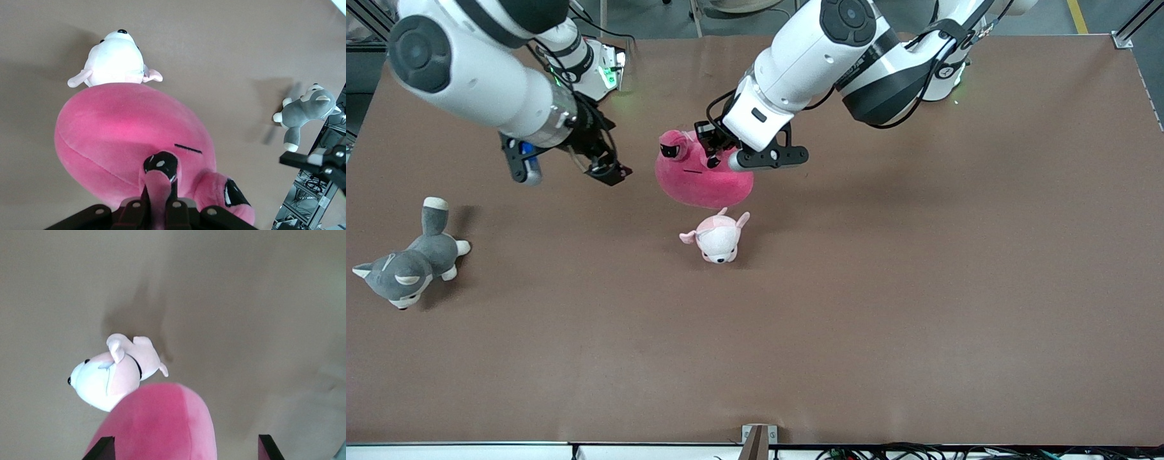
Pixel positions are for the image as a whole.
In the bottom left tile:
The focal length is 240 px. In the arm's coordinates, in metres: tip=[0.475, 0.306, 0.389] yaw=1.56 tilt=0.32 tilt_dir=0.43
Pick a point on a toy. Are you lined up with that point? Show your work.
Toy: pixel (157, 450)
Spot straight below the gripper: (169, 306)
Gap right in the picture ≈ -0.023 m
Gap up in the picture ≈ -0.037 m
Picture right, in the arm's axes = (cos(yaw), sin(yaw)) = (cos(1.56), sin(1.56)) = (0.011, 1.000)
Picture up, in the arm's axes = (-sin(yaw), cos(yaw)) = (-1.000, 0.011)
Move = gap right × picture right + gap up × picture up = -0.023 × (0.011, 1.000) + (-0.037) × (-1.000, 0.011) = (0.037, -0.023) m
Goal = tip + move = (0.475, 0.306) + (0.037, -0.023) = (0.512, 0.283) m
Distance to move = √(0.037² + (-0.023)²) = 0.044 m
Lined up (within 0.02 m)? 0.044 ≥ 0.02, so no
